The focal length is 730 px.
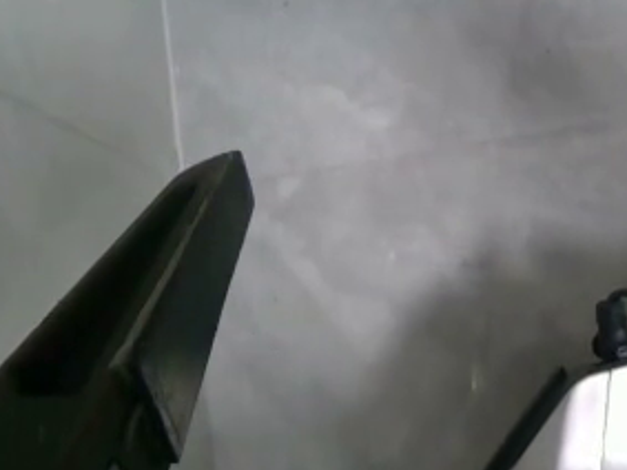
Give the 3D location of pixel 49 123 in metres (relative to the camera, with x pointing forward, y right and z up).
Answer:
(0.579, -0.190, 0.084)

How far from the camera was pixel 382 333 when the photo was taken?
762mm

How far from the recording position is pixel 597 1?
0.77 meters

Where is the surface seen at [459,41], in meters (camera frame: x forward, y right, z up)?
(0.790, 0.162, 0.219)

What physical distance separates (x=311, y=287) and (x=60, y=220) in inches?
11.10

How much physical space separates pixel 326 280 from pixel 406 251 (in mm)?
89

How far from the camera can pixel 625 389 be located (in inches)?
19.02

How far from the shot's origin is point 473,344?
2.441 ft

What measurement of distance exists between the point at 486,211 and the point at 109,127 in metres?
0.37

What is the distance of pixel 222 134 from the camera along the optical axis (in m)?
0.82

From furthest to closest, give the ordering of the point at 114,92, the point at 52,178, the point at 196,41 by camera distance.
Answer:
the point at 196,41 > the point at 114,92 > the point at 52,178

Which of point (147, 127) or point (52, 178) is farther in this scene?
point (147, 127)

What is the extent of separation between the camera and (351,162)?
0.79 meters

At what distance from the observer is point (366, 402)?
29.77 inches

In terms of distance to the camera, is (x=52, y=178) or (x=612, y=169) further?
(x=612, y=169)

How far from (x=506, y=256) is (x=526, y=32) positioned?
0.26 meters

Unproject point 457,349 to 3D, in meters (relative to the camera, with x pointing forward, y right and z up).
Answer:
(0.746, 0.150, -0.119)

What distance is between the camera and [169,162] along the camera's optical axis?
31.14 inches

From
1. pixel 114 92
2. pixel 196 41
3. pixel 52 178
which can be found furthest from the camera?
pixel 196 41

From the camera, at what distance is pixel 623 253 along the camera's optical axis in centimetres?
72.6

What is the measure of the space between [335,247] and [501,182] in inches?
7.54

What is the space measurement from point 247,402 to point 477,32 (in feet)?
1.54
